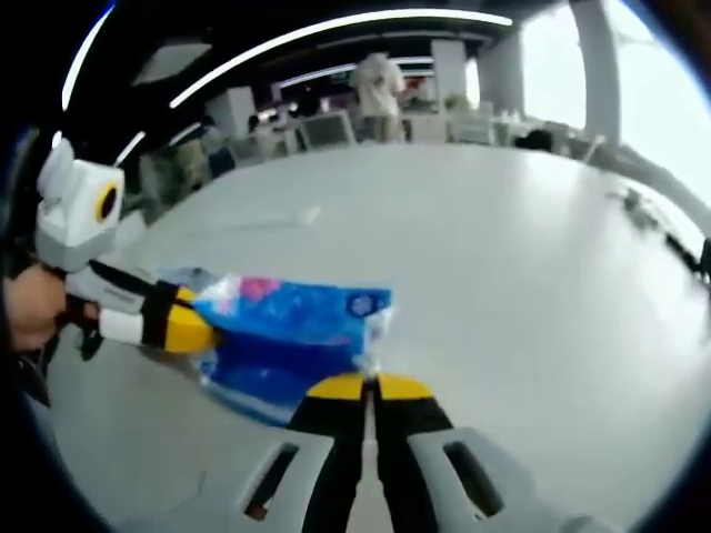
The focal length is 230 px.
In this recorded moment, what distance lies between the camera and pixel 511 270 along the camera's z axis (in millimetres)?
195

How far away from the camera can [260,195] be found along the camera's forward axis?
1.570ft

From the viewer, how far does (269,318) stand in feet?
0.477

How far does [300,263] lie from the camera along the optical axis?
24.7 cm

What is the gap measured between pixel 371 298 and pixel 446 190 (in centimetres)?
28.6

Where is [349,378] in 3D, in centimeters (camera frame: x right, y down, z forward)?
(-0.8, 5.2, 10.4)

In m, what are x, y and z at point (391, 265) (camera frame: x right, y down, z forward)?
(0.024, -0.004, 0.224)

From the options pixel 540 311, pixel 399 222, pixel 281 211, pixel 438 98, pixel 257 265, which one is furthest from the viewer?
pixel 438 98

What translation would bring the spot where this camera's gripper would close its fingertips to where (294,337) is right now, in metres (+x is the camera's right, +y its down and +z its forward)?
(-0.053, -0.016, 0.002)

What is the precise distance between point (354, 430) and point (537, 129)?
2461mm

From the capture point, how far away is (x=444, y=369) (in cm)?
13.6

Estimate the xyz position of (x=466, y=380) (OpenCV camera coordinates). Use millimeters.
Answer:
(62, 69, 127)

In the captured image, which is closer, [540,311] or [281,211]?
[540,311]

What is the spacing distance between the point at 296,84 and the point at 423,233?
18.518ft

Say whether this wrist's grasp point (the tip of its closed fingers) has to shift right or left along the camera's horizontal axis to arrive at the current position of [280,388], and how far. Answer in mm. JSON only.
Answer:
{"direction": "left", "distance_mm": 64}

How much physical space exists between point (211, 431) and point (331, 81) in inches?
136.52

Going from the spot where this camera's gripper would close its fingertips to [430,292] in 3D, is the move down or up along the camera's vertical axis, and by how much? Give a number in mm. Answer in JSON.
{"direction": "up", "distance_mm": 37}

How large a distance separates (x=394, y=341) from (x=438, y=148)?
0.675m

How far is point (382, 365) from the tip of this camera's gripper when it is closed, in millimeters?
19

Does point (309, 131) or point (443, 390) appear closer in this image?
point (443, 390)

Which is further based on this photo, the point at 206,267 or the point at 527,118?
the point at 527,118

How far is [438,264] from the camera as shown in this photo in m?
0.216

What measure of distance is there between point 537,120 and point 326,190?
365.6 centimetres

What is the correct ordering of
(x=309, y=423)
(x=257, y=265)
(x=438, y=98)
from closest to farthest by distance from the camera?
(x=309, y=423), (x=257, y=265), (x=438, y=98)

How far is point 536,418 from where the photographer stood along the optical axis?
9.3cm

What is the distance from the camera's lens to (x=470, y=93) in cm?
358.9

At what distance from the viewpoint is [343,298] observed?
0.154 metres
